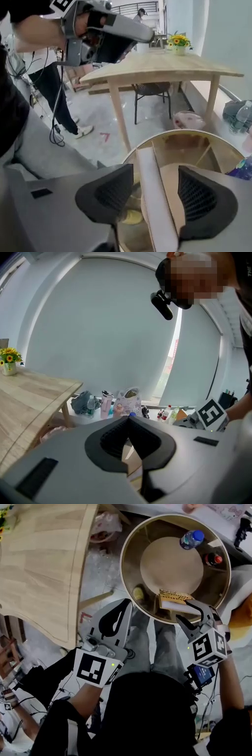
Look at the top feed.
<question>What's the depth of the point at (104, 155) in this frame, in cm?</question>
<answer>The depth is 109.2 centimeters.</answer>
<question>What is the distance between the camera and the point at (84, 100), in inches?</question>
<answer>I'd estimate 84.4 inches.</answer>
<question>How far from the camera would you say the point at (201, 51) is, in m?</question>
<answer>Depth: 0.760 meters.</answer>
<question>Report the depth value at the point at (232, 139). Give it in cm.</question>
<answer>Its depth is about 35.0 centimeters.</answer>
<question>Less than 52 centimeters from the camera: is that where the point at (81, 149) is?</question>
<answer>No</answer>
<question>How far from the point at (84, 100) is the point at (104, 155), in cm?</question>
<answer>Roughly 150.0 centimeters.</answer>
